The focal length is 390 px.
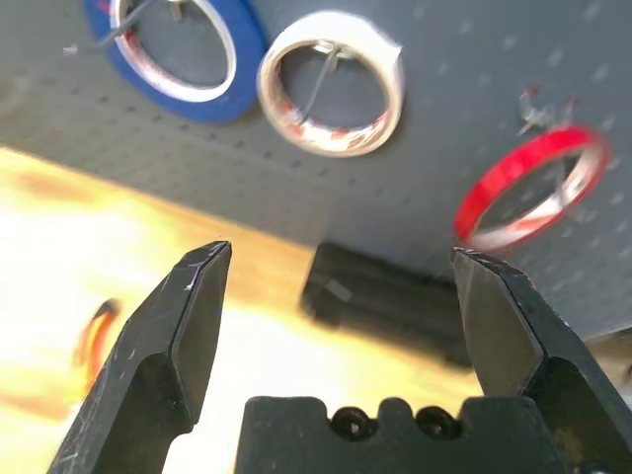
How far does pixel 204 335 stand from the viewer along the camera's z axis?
0.096 meters

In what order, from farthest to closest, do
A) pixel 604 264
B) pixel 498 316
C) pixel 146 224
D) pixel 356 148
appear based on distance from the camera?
pixel 146 224, pixel 604 264, pixel 356 148, pixel 498 316

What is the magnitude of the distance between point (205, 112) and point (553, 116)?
0.723ft

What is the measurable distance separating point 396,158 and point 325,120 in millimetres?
59

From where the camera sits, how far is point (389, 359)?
0.413 m

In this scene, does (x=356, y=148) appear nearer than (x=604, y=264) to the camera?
Yes

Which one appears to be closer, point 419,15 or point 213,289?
point 213,289

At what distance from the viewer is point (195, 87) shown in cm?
26.3

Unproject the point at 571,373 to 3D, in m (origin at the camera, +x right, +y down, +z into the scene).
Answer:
(0.050, 0.026, 0.074)

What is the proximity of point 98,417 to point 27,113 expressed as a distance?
1.300 feet

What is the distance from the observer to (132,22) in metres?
0.231

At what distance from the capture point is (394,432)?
0.058 meters

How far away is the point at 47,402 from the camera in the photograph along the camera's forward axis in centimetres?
34.9

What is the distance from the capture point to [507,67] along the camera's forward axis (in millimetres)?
204

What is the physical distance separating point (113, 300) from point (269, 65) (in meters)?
0.301

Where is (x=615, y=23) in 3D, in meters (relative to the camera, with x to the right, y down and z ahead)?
(0.138, -0.096, 0.176)

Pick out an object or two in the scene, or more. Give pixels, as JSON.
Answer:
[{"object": "ring", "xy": [470, 209]}]

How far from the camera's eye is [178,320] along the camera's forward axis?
0.083m
